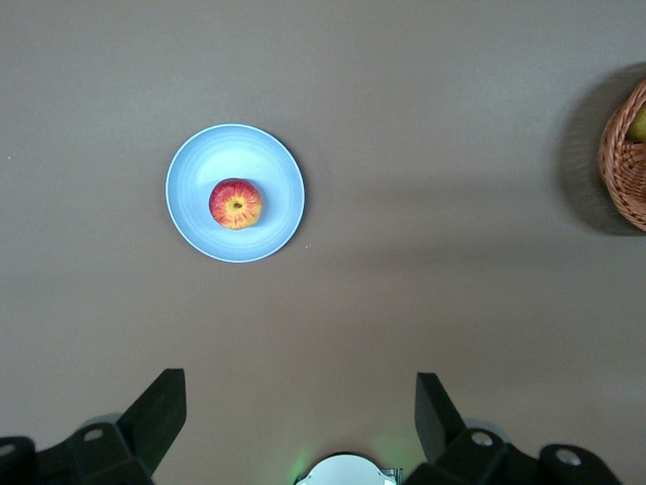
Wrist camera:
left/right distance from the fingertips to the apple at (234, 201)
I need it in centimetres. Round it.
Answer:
11 centimetres to the left
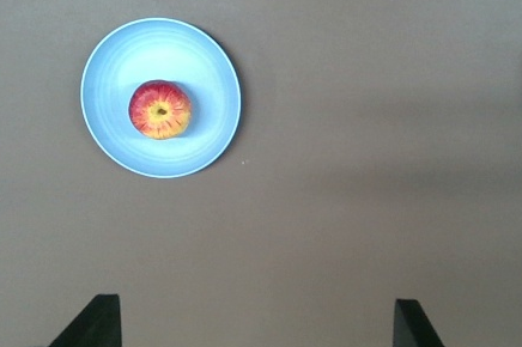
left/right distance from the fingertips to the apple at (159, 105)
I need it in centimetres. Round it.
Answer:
14 centimetres to the left
